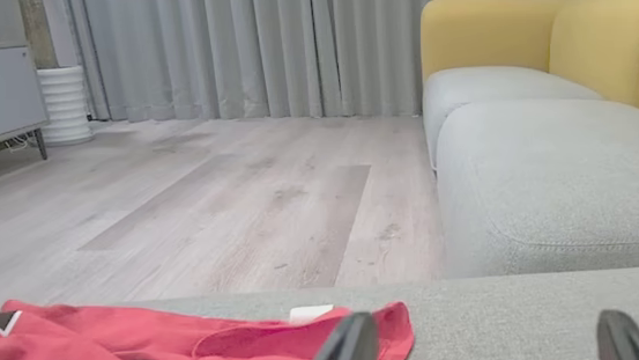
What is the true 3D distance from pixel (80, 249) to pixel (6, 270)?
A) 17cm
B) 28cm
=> A)
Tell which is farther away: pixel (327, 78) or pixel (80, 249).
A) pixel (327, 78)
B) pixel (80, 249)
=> A)
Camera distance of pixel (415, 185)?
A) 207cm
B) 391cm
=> A)
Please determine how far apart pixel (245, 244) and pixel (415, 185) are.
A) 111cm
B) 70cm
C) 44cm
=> B)
